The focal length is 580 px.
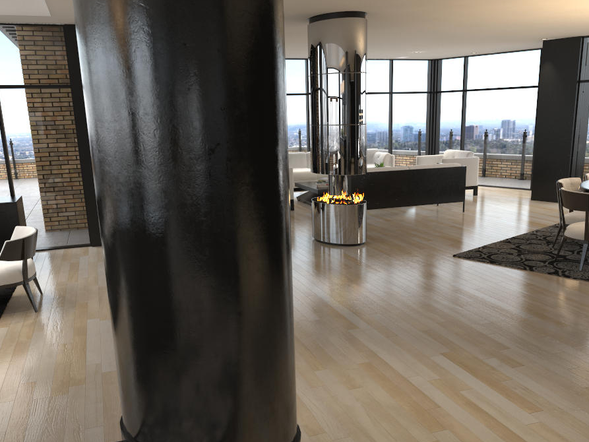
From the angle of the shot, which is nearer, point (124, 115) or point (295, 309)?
point (124, 115)

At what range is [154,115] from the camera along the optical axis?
84.3 inches

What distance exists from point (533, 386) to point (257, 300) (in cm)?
209

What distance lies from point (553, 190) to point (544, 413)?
26.4 feet

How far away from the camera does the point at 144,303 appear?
2323mm

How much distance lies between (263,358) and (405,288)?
3385 mm

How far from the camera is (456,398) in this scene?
10.8 feet

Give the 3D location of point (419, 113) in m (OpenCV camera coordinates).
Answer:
(2.87, -2.43, 13.52)

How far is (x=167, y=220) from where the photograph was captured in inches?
86.7

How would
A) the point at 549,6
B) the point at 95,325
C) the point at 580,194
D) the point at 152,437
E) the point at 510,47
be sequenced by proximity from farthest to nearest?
1. the point at 510,47
2. the point at 549,6
3. the point at 580,194
4. the point at 95,325
5. the point at 152,437

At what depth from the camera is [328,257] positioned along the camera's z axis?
6.78 metres

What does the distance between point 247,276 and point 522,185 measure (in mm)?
11087

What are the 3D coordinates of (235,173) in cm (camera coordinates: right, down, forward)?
(-22, -17, 215)

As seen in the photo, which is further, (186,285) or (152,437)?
(152,437)

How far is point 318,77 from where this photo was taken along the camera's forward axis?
7.18 metres

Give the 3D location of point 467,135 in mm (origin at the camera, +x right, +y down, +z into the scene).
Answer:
(3829, -1873, 12991)

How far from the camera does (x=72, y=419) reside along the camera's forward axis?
3213 millimetres

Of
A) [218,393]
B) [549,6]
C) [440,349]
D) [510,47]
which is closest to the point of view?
[218,393]

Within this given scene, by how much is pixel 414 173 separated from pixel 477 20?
237cm

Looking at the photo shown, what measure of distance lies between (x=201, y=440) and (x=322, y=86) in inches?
215

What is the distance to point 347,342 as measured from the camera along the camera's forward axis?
4194mm

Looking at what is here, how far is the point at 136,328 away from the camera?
238 cm

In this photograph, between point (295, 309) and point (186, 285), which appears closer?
point (186, 285)
